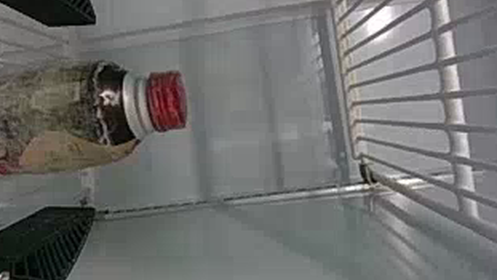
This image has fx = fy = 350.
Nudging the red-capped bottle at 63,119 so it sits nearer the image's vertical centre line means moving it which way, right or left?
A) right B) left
A)
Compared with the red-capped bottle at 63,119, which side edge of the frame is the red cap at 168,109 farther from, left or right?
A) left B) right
A)
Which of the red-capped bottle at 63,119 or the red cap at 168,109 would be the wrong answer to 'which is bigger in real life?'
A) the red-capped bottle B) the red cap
B)
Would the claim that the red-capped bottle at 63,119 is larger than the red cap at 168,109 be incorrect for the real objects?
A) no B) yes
A)
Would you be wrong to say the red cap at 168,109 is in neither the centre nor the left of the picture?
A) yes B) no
A)
